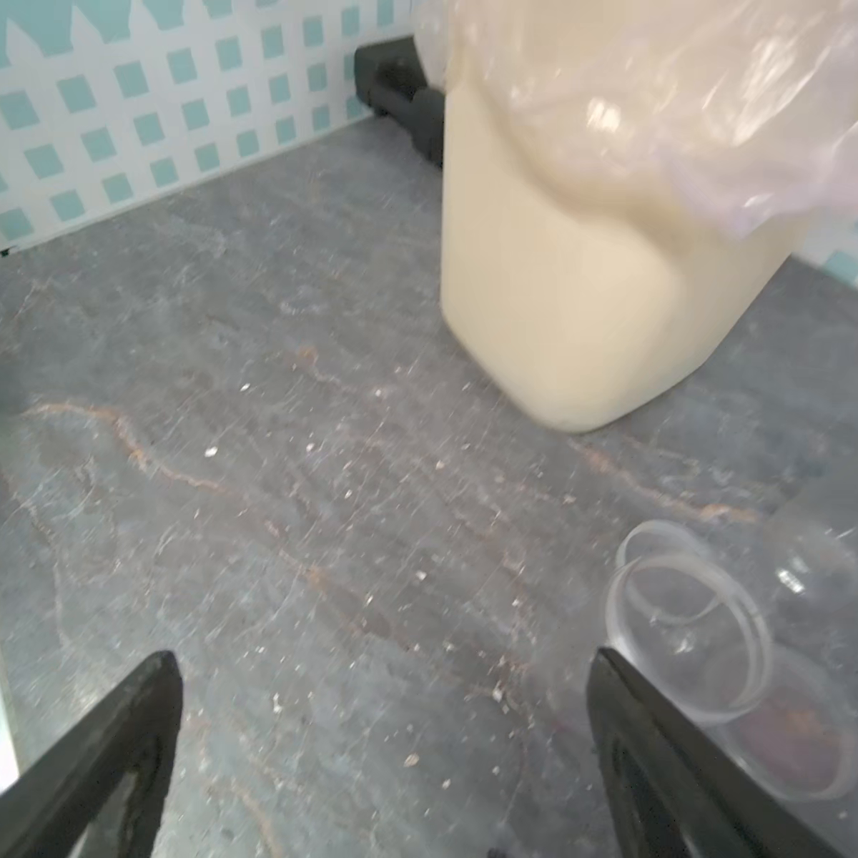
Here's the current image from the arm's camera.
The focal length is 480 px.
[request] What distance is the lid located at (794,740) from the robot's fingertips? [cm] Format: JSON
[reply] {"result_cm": 27.8}
